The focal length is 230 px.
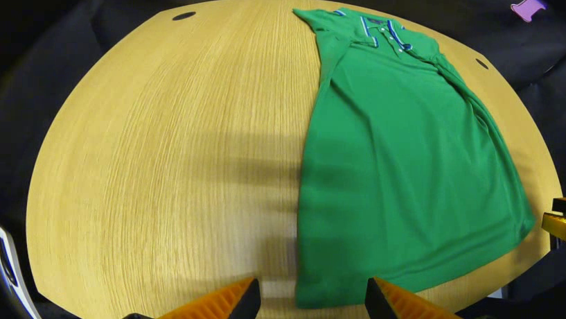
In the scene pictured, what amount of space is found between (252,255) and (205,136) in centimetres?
12.9

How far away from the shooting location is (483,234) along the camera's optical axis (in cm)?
16.0

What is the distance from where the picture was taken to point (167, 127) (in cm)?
20.7

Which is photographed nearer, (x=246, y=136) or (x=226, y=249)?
(x=226, y=249)

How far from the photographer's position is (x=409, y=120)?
0.23 m

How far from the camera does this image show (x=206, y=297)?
0.338 ft

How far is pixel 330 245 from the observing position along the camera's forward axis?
0.518 feet

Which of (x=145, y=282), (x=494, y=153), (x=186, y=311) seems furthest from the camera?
(x=494, y=153)

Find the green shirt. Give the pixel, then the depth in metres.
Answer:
(405,165), 0.195 metres

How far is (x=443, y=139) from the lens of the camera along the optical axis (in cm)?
21.5

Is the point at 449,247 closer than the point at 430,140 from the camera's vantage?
Yes

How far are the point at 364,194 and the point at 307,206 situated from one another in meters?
0.05

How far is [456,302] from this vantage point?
0.13 m

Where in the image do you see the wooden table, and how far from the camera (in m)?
[169,165], 0.187 m

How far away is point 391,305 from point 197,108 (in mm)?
252

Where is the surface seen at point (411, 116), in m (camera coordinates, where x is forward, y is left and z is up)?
(0.229, -0.149, 0.065)

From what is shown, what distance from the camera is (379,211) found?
0.563 feet

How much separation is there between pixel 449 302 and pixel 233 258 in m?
0.22

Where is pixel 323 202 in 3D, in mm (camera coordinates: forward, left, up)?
(175, -33, -40)
